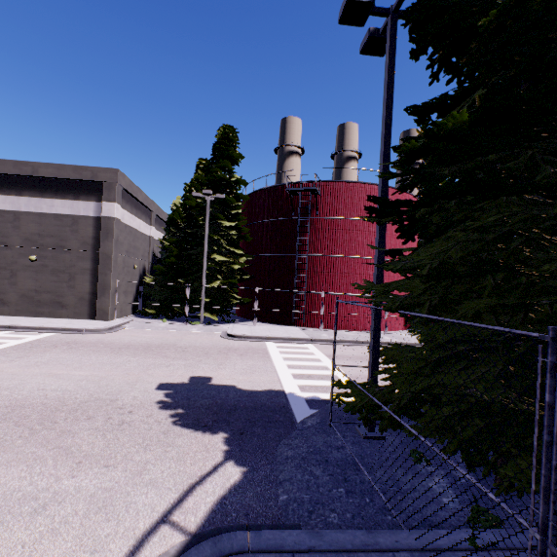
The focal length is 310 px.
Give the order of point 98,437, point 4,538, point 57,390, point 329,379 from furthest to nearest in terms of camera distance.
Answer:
point 329,379
point 57,390
point 98,437
point 4,538

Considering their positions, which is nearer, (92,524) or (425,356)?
(92,524)

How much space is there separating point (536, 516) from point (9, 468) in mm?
8774

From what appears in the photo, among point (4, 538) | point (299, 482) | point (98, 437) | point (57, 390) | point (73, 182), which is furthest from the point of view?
point (73, 182)

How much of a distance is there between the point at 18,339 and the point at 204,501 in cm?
1608

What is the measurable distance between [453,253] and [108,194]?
23.1 m

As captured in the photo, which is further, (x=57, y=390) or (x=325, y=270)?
(x=325, y=270)

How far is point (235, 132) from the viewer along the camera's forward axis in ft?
89.9

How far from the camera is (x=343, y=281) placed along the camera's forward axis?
25.8 meters

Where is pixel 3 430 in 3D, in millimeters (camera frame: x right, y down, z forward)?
(-5988, 3321, 6488)

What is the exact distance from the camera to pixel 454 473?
5.97m

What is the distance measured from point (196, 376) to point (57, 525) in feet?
23.3

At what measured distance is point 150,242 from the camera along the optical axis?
30.9 metres

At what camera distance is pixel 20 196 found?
21.5 m

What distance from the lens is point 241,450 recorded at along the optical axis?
6440mm

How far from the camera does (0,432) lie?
640cm

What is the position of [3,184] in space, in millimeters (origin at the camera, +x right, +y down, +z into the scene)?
(-19383, -6618, 21330)

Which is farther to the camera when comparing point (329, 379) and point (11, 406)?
point (329, 379)

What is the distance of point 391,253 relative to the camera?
300 inches

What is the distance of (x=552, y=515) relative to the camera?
8.03 ft

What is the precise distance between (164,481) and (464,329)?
5574 millimetres

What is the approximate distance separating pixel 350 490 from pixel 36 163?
26938mm

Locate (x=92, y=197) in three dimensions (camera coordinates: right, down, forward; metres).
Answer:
(-13.41, -5.84, 22.01)
